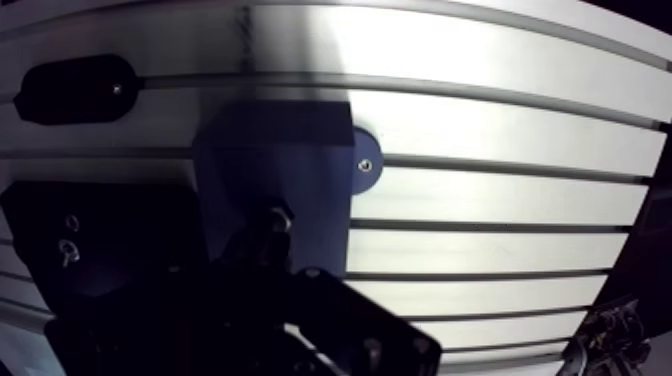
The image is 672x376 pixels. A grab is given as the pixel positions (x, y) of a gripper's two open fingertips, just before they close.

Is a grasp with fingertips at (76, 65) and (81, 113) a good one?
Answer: No

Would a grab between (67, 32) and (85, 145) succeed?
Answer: Yes

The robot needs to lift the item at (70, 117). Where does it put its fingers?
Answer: [[70, 44], [84, 134]]

